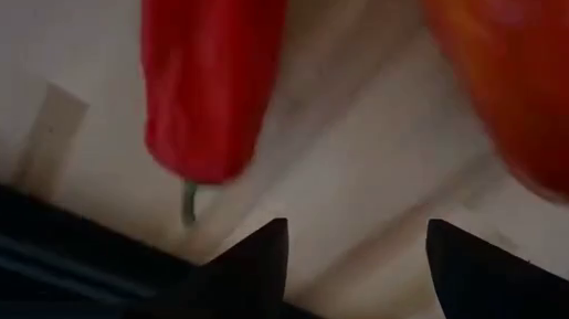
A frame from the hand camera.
With 12 o'clock as straight ahead, which is closer to the direction of the smooth red-orange pepper at pixel <550, 78> for a viewer in front of the camera looking back at it: 3 o'clock or 9 o'clock?
Options: 9 o'clock | 3 o'clock
9 o'clock
Which side of the smooth red-orange pepper at pixel <550, 78> is the midpoint between the glossy red chili pepper at pixel <210, 66> and the smooth red-orange pepper at pixel <550, 78>, left or right?
Options: left | right
left
